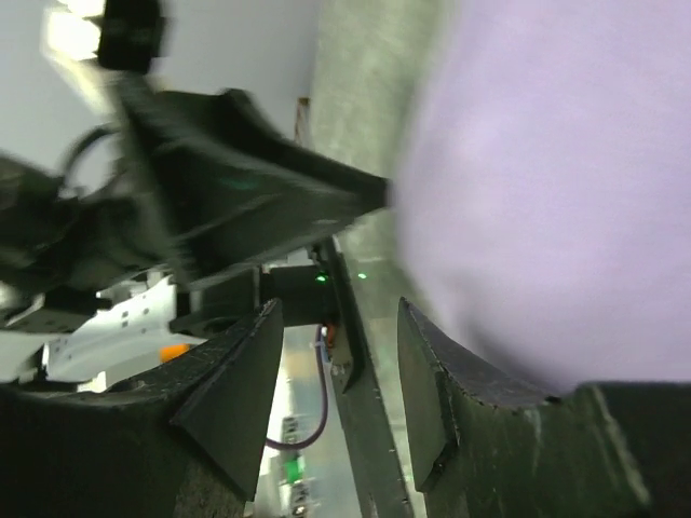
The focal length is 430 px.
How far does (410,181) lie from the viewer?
0.213 metres

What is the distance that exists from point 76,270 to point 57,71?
0.376m

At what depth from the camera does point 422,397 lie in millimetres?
92

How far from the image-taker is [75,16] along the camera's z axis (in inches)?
8.08

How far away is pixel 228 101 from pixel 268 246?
0.106 metres

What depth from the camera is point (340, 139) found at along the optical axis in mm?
408

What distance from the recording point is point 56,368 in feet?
1.427

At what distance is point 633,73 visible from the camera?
111 mm

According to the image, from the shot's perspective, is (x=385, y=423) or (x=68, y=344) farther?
(x=68, y=344)

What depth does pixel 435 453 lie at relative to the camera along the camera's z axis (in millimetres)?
78

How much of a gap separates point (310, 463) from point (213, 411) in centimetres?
67.9

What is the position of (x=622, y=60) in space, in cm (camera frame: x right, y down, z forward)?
(7.2, -5.3, 11.3)

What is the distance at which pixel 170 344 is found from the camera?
421 mm

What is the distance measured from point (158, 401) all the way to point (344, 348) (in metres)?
0.340

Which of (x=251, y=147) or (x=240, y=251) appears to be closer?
(x=240, y=251)

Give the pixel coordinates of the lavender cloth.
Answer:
(551, 194)

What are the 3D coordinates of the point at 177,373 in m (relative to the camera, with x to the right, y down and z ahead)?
(-0.034, 0.023, 0.082)
